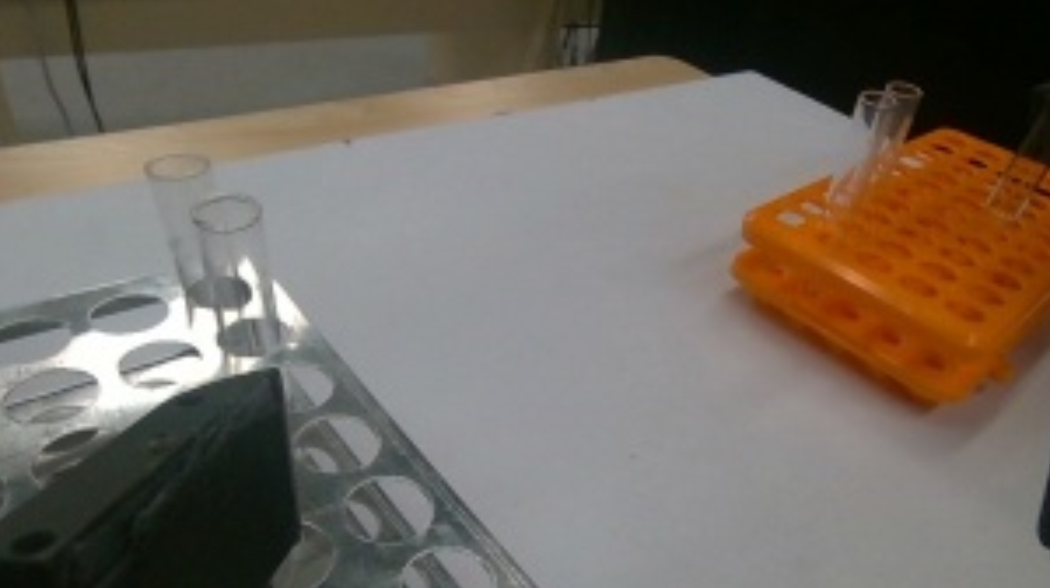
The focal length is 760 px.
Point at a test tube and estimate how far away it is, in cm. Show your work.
Pixel: (229, 215)
Endpoints: (222, 193), (253, 355)
Span in the image = sqrt((253 - 222)^2 + (355 - 193)^2) = 165 px
Physical span: about 4.2 cm
Distance from the camera = focal length * physical span / span in the image = 760 * 4.2 / 165 = 19.3 cm
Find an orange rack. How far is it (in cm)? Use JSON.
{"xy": [918, 281], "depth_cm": 33.7}
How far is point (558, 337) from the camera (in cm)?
34.0
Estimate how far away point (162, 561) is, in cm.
6.4
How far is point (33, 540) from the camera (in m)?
0.056
